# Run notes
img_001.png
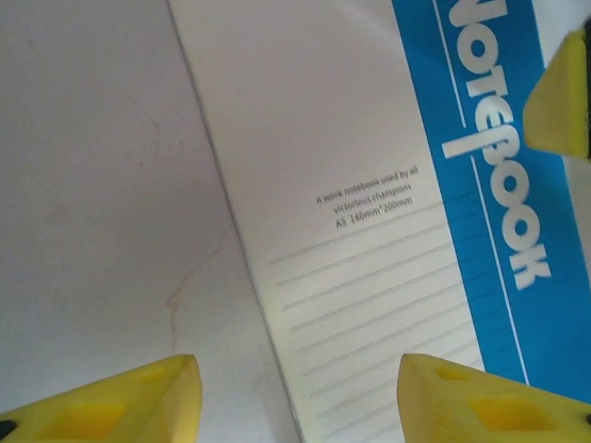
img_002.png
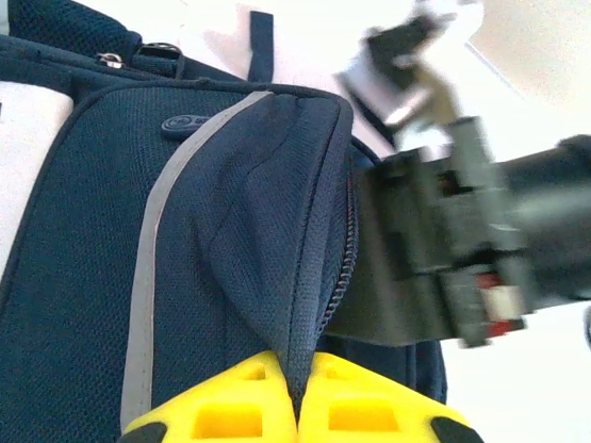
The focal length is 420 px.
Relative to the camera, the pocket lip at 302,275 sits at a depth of 9.2cm.
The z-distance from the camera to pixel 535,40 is 51.4cm.
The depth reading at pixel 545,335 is 40.0cm.
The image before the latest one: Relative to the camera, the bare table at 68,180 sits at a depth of 12.0cm.
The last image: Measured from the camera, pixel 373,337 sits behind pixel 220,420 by 6.3cm.
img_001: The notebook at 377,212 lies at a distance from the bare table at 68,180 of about 9.9cm.
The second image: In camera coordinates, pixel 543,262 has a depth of 13.5cm.
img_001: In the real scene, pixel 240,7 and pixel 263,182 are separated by 5.6cm, point to point.
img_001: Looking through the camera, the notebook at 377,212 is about 14.8cm away.
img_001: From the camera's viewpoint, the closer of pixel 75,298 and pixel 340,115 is pixel 75,298.
